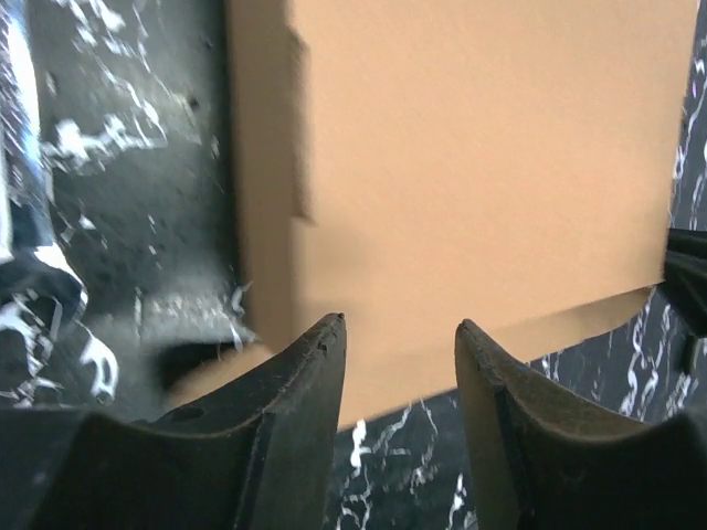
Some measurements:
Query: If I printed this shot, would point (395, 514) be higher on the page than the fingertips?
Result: No.
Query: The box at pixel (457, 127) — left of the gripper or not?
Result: No.
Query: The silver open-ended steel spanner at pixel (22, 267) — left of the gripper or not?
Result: Yes.
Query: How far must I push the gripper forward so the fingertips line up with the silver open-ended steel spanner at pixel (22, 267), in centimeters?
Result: 2.8 cm.
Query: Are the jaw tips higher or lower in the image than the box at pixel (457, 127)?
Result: Lower.
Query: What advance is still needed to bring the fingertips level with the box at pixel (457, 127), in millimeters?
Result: 91 mm.
